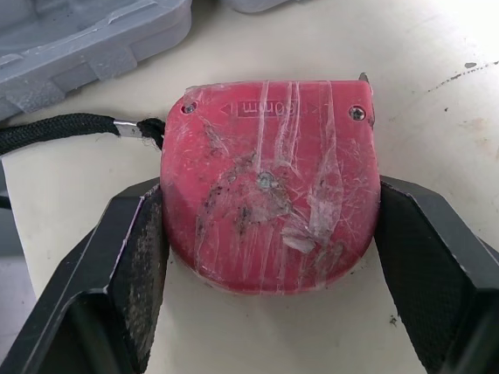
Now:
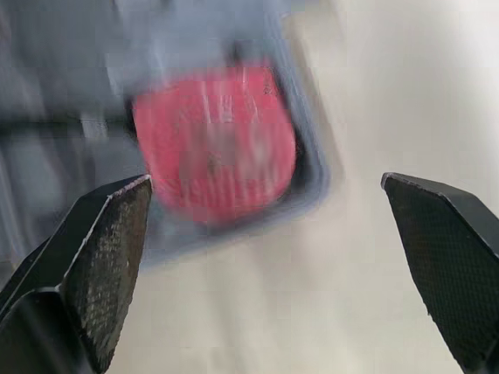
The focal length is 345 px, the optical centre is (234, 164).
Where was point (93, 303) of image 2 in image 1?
on the gripper
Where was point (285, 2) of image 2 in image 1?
out of view
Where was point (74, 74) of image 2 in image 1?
out of view
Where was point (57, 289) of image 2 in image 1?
on the gripper
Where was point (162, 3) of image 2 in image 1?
out of view
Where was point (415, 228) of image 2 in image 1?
on the gripper
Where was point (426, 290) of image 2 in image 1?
on the gripper
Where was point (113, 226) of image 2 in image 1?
on the gripper
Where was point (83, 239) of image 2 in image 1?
on the gripper
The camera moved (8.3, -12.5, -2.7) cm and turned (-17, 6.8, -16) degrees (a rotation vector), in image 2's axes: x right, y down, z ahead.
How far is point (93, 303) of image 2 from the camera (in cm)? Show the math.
In image 1: it moves with the camera, so can't triangulate
Depth ≈ 6.3 cm
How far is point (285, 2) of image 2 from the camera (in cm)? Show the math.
In image 1: out of view, so can't triangulate
Depth ≈ 15.0 cm
